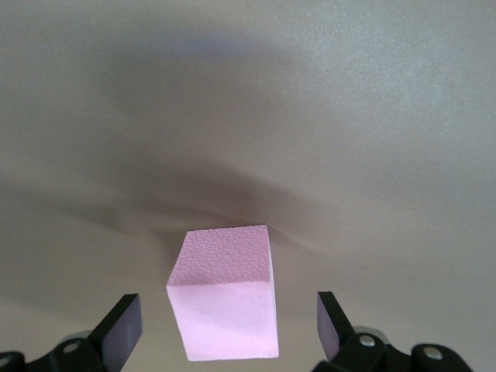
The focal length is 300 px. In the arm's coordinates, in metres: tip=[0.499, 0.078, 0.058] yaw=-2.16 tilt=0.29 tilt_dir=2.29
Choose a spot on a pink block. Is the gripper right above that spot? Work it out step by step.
Pink block: at (225, 305)
Where the gripper would land: (230, 296)
Offset right in the image ≈ -0.002 m
Offset up in the image ≈ -0.005 m
Image right, in the arm's axes = (cos(yaw), sin(yaw)) = (cos(-2.16), sin(-2.16)) = (-0.556, -0.831)
Image up, in the arm's axes = (-sin(yaw), cos(yaw)) = (0.831, -0.556)
Move = offset right · image right + offset up · image up = -0.002 · (-0.556, -0.831) + (-0.005) · (0.831, -0.556) = (-0.003, 0.004) m
New position = tip + move = (0.499, 0.078) + (-0.003, 0.004) = (0.496, 0.082) m
Length of the move = √((-0.003)² + 0.004²) = 0.005 m
Lined up (within 0.02 m)? 0.005 < 0.02, so yes
